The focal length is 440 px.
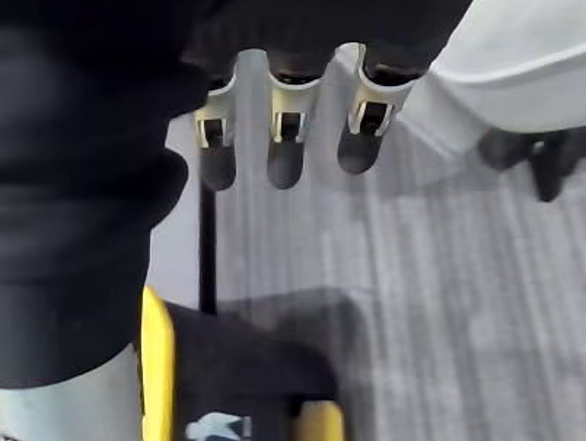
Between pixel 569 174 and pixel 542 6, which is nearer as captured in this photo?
pixel 542 6

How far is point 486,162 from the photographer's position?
0.716 meters

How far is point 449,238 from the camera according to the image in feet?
2.316

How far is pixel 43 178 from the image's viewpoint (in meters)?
0.046

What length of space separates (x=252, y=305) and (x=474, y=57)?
2.073 feet

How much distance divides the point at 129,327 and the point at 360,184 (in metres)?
0.780

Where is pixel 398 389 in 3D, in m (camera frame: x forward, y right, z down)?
(0.659, 0.155, 0.249)

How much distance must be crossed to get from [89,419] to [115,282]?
2.4 centimetres

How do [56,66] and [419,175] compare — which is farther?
[419,175]

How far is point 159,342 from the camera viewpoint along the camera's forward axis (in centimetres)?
40.1

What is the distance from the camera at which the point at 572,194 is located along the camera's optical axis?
640mm

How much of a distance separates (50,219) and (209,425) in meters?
0.505

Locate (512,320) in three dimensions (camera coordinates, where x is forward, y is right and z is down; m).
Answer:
(0.619, 0.283, 0.133)

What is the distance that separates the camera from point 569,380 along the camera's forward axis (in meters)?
0.561

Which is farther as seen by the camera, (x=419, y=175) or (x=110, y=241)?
(x=419, y=175)

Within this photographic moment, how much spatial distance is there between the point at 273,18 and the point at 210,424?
50.2cm

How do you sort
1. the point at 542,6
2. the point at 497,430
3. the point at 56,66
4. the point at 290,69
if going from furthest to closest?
the point at 497,430 > the point at 542,6 > the point at 290,69 > the point at 56,66

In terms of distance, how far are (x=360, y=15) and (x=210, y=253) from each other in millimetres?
951

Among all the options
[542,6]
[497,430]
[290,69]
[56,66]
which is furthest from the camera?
[497,430]

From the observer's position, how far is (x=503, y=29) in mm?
344

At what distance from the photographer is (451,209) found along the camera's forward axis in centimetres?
72.0

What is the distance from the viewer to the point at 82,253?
51 mm

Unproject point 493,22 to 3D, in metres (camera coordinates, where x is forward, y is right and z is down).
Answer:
(0.345, 0.132, -0.131)
